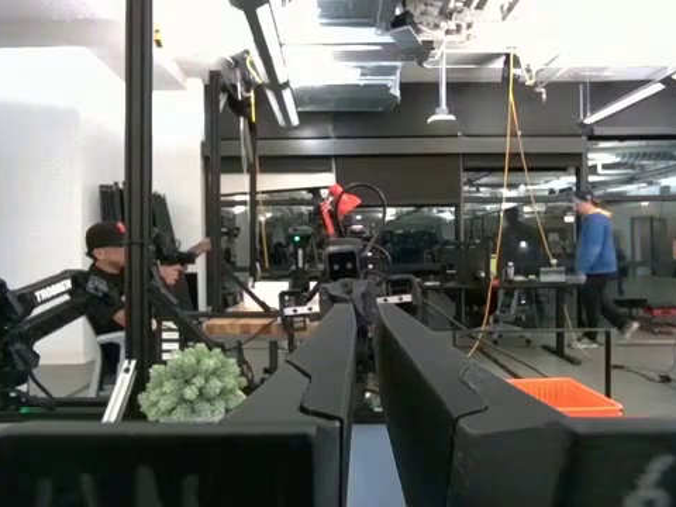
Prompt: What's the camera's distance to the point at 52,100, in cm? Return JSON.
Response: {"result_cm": 365}

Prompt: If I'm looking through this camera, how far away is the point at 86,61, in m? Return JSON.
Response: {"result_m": 3.70}

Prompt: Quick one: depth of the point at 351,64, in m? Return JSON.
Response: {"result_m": 3.87}

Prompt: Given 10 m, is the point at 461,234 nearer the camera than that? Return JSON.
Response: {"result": true}

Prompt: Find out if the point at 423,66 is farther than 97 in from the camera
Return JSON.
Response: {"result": true}

